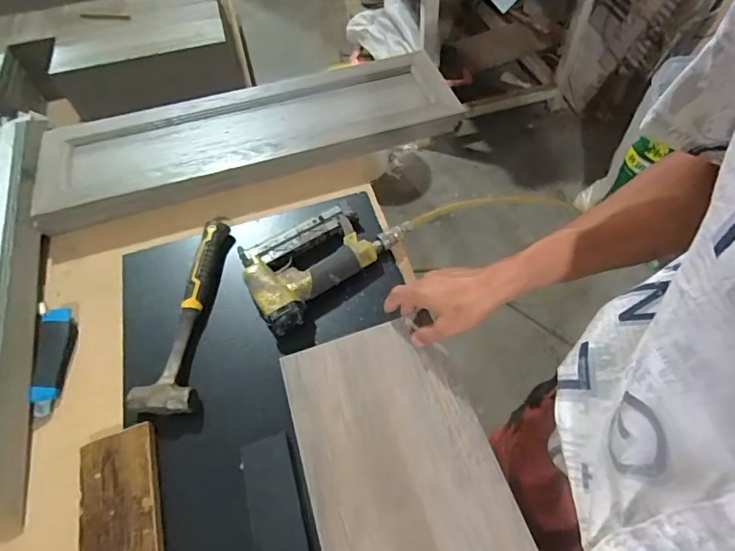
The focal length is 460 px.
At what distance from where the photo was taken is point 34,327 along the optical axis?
2.060ft

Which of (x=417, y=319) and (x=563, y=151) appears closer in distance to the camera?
(x=417, y=319)

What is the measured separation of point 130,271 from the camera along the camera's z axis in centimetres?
68.0

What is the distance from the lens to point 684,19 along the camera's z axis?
5.457 ft

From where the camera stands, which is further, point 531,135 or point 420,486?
point 531,135

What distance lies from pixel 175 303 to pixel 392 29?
5.823ft

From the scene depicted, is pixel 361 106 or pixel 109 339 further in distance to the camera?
pixel 361 106

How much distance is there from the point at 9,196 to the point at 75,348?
288 mm

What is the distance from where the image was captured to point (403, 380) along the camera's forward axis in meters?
0.538

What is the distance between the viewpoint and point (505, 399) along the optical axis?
4.810ft

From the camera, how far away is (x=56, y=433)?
0.561m

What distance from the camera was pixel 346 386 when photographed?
536 millimetres

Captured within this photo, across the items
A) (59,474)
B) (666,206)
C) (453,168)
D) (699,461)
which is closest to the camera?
(699,461)

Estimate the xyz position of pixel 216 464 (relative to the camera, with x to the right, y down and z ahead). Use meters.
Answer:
(-0.167, 0.211, 0.532)

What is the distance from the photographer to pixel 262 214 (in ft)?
2.343

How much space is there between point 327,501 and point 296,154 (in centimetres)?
49.0

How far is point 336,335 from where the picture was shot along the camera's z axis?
60.3cm

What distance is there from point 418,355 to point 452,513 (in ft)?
0.553

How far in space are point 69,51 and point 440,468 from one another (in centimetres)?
210.1

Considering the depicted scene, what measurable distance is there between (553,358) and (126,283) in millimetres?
1273

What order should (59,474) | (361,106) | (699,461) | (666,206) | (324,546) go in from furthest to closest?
(361,106), (59,474), (324,546), (666,206), (699,461)

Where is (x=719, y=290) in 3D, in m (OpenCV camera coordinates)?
(0.179, 0.007, 0.225)

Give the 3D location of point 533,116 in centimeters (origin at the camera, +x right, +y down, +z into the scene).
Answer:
(75.8, -72.6, 203.2)
